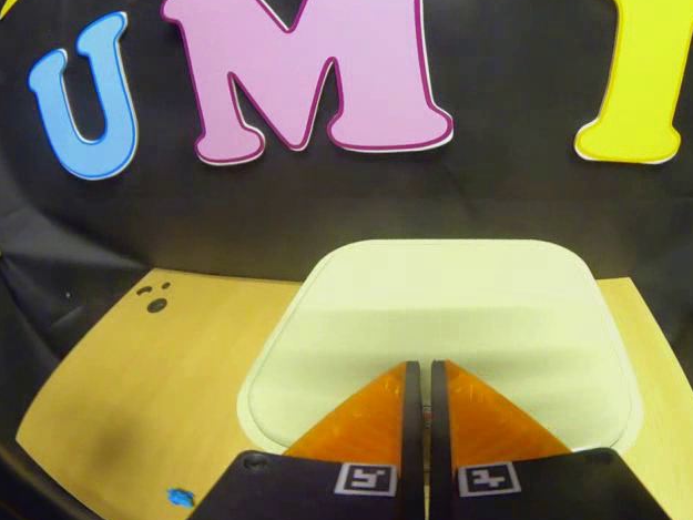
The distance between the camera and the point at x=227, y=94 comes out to 38.1 cm.
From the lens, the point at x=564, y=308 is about 18.0 cm away.
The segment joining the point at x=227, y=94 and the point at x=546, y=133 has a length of 38.6 cm.
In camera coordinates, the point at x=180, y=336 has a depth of 63.3 cm.
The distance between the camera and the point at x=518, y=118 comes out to 32.7 cm.
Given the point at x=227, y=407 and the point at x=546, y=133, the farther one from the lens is the point at x=227, y=407.
